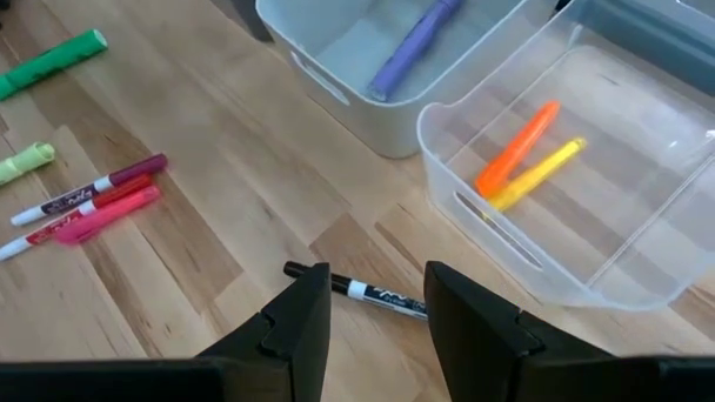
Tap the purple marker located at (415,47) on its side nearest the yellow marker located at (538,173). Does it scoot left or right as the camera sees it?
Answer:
Left.
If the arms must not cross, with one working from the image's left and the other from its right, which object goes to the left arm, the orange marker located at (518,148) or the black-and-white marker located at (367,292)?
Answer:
The black-and-white marker.
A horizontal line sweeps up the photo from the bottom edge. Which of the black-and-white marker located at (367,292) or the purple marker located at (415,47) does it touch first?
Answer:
The black-and-white marker.
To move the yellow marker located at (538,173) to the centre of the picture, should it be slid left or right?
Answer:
Left.
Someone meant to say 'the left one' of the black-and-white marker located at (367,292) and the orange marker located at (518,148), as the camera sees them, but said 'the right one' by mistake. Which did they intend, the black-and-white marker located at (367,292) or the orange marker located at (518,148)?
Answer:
The black-and-white marker.
